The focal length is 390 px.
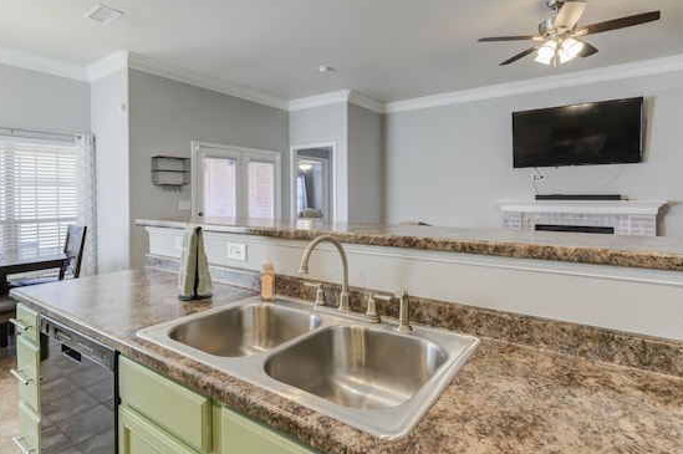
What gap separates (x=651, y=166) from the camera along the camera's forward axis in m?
4.48

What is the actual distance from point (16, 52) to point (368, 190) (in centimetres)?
447

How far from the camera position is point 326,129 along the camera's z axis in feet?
18.3

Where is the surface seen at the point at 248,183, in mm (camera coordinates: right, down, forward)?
(-1304, -610, 5317)

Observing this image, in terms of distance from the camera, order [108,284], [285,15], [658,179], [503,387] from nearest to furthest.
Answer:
[503,387], [108,284], [285,15], [658,179]

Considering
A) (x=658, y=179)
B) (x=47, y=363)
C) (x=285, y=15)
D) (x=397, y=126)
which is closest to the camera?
(x=47, y=363)

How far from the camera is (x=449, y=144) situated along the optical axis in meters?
5.62

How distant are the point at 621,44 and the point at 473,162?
2041 millimetres

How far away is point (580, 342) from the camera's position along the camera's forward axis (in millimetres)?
1108

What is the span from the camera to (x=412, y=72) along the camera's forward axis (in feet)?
15.1

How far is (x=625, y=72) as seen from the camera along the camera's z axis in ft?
14.8

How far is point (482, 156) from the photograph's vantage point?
5402 millimetres

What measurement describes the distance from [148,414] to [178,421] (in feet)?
0.53

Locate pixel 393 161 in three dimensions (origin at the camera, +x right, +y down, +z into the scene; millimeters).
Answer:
(806, -1040, 6104)

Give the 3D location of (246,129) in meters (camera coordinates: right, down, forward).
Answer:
(-1.31, -1.34, 5.25)

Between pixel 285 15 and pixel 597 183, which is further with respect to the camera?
pixel 597 183

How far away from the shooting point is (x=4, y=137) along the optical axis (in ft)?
12.1

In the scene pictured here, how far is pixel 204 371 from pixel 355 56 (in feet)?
12.5

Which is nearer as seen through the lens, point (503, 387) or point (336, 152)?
point (503, 387)

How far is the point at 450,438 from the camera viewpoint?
74cm

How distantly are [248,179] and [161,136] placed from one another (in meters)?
1.36

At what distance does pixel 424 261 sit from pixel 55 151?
178 inches
